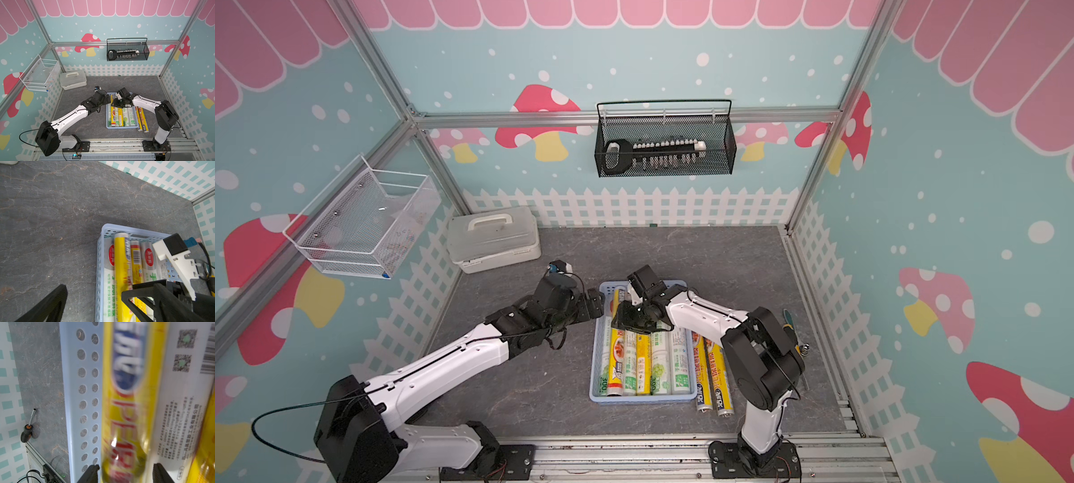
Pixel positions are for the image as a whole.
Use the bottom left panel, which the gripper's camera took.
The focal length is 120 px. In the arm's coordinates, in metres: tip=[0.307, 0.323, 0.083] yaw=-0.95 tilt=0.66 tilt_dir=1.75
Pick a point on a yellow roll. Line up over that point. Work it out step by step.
Yellow roll: at (122, 414)
Where the gripper would land: (124, 474)
Offset right in the image ≈ 0.003 m
Offset up in the image ≈ 0.048 m
Image right, in the arm's axes = (cos(yaw), sin(yaw)) = (cos(-0.95), sin(-0.95)) = (0.582, -0.813)
Image up, in the arm's axes = (-sin(yaw), cos(yaw)) = (0.813, 0.582)
Move = offset right × image right + offset up × image up = 0.003 × (0.582, -0.813) + 0.048 × (0.813, 0.582) = (0.041, 0.025) m
New position = tip + move = (0.307, 0.323) + (0.041, 0.025) = (0.348, 0.348) m
Length of the move = √(0.041² + 0.025²) = 0.048 m
Lined up to begin with (within 0.02 m)? 0.048 ≥ 0.02, so no
